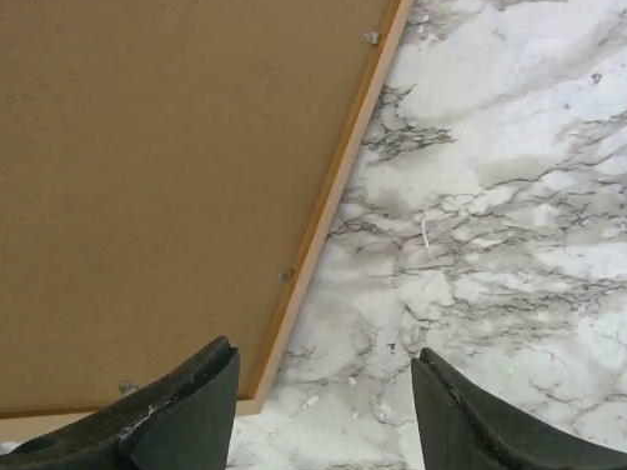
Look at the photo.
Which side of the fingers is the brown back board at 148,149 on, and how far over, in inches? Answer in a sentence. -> The left-right offset of the brown back board at 148,149 with respect to the end effector is 4.1 inches left.
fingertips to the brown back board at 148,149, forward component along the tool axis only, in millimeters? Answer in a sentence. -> Moving straight along its axis, the tool tip reaches the level of the brown back board at 148,149 after 164 millimeters.
